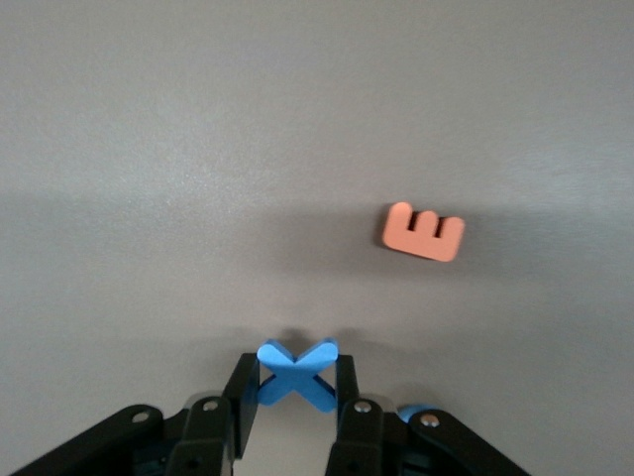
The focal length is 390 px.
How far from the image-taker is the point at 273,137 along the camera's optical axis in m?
0.171

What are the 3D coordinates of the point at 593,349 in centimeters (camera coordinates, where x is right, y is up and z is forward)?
(12.8, -5.0, 17.7)

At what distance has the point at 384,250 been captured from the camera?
17.5cm

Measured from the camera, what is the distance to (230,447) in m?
0.106

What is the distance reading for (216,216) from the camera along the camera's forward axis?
17.5 centimetres

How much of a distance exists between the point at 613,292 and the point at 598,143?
68mm

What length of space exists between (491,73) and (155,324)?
0.624 feet

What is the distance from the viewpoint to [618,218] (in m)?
0.172

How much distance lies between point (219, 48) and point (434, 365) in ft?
0.570

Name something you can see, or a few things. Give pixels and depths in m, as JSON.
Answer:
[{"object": "blue X-shaped letter", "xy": [297, 374], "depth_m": 0.148}]

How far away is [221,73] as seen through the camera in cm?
16.9

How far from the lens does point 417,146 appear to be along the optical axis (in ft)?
0.560

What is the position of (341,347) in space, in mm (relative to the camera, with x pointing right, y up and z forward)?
(10, -49, 179)

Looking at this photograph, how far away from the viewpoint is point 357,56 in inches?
6.59

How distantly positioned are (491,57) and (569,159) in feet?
0.187
